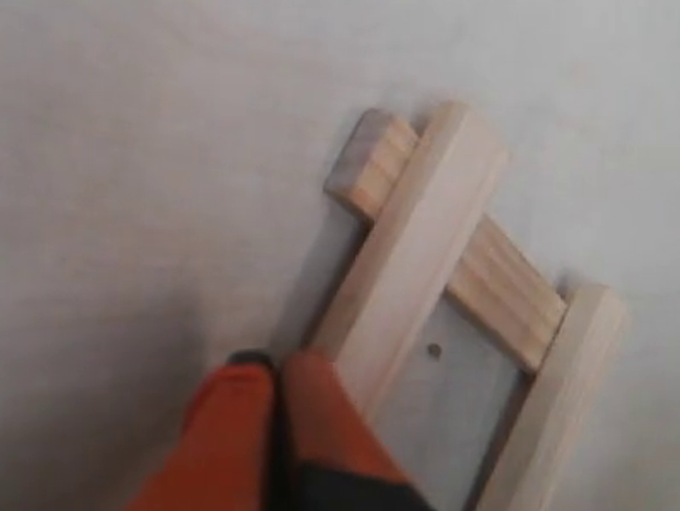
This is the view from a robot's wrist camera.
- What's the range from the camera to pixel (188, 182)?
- 126 mm or so.
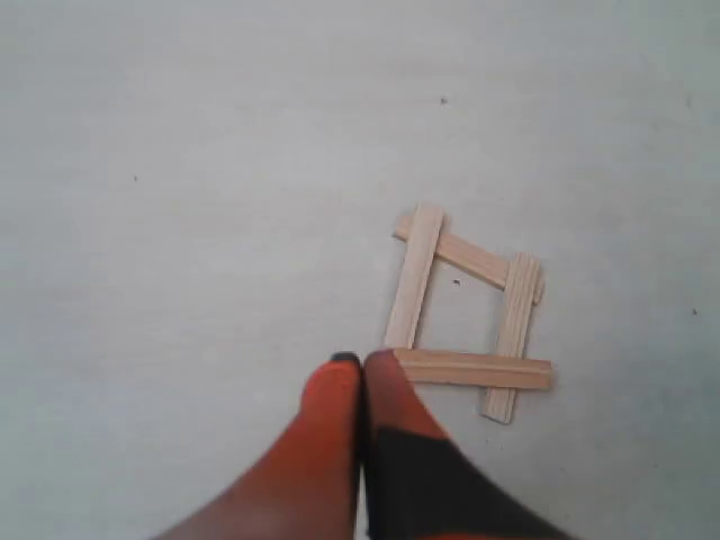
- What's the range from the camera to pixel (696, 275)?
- 447 mm or so.
